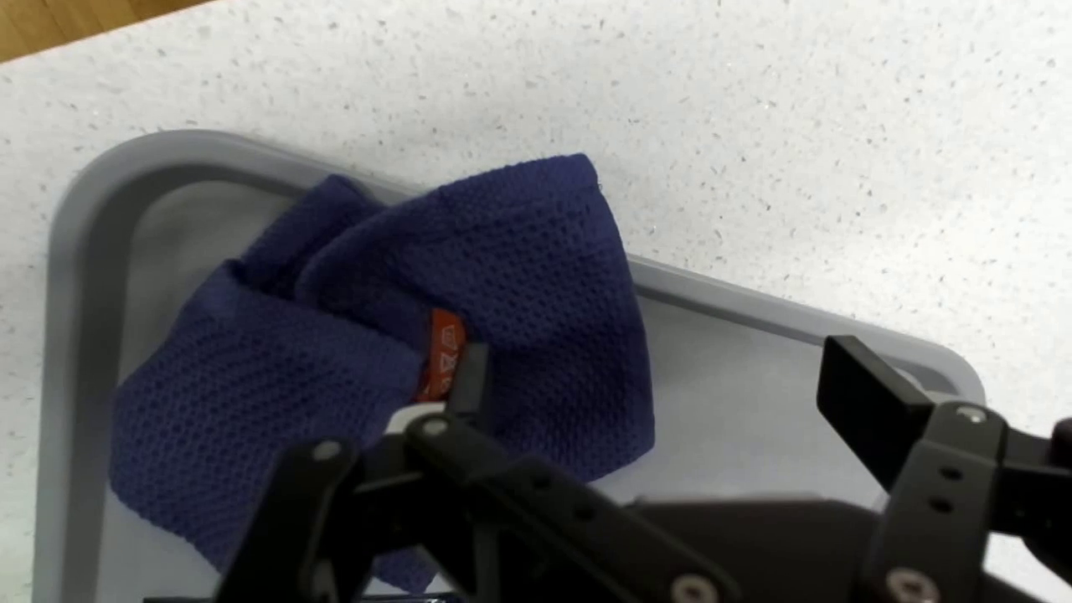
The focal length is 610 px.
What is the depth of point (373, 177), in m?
0.230
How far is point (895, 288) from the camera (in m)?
0.284
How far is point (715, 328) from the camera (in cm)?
28.1
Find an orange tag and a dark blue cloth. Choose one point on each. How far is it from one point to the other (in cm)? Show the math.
Orange tag: pixel (448, 332), depth ≈ 21.6 cm
Dark blue cloth: pixel (285, 365), depth ≈ 20.7 cm
Offset in the image plane ≈ 5.5 cm
Depth offset = 21.6 - 20.7 = 0.9 cm
Straight-line distance = √(offset in the image plane² + depth offset²) = √(5.5² + 0.9²) = 5.6 cm
